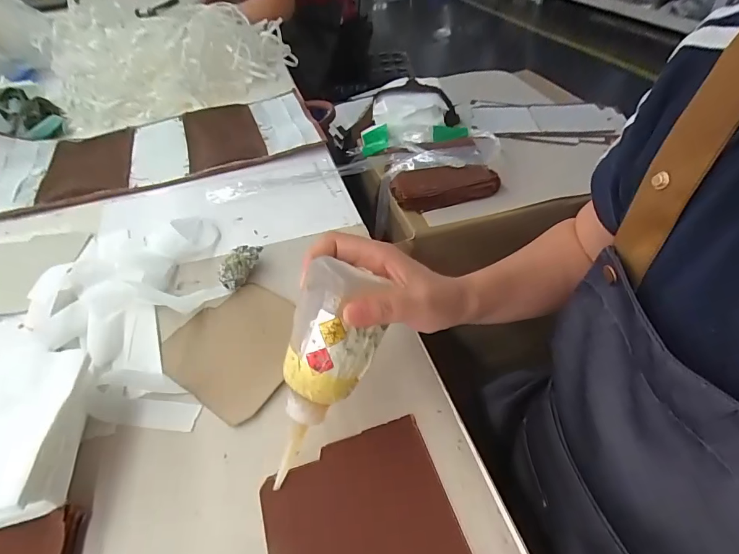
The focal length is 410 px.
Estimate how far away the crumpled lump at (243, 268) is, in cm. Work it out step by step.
Edge pixels: (260, 246), (232, 292)
True size ≈ 6.1 cm
Apparent size = √((260 − 232)² + (292 − 246)²) = 54 px
Depth = focal length × true size ÷ apparent size = 410 × 6.1 ÷ 54 = 46.3 cm
